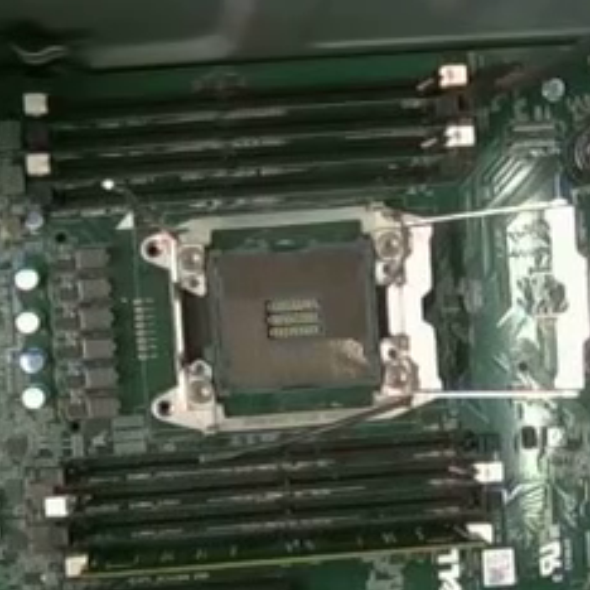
the CPU socket real width (cm) = 8.6
sensor-to-CPU socket distance (cm) = 35.0
